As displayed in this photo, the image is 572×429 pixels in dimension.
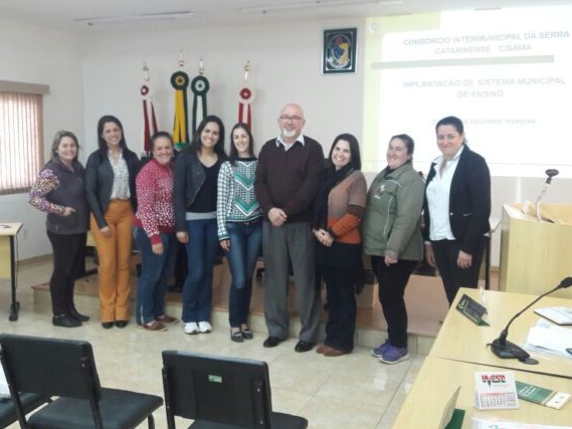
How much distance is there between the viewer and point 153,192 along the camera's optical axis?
390cm

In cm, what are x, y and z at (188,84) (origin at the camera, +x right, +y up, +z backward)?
(-107, 142, -640)

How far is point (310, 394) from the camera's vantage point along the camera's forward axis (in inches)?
125

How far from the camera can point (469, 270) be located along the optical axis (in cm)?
326

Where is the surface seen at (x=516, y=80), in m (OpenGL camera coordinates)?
(2.05, 1.19, -5.37)

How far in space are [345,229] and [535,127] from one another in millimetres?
2853

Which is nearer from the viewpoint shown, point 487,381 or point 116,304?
point 487,381

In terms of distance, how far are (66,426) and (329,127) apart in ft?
14.9

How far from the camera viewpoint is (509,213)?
2928 millimetres

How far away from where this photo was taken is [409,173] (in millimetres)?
3367

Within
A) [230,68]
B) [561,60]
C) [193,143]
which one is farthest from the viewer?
[230,68]

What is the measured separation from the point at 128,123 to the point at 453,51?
12.0 feet

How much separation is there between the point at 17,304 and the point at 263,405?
3.50 m

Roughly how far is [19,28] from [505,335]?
5740mm

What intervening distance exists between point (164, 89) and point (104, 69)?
852mm

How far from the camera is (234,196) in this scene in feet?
12.3

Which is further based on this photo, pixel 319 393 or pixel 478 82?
pixel 478 82

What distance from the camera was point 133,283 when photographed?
498cm

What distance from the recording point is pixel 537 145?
17.8ft

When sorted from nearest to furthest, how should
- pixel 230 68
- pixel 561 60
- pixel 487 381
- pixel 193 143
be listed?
1. pixel 487 381
2. pixel 193 143
3. pixel 561 60
4. pixel 230 68

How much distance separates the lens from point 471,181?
10.4 ft

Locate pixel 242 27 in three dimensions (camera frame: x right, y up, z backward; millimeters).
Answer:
(-462, 1988, -6238)

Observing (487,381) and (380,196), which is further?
(380,196)
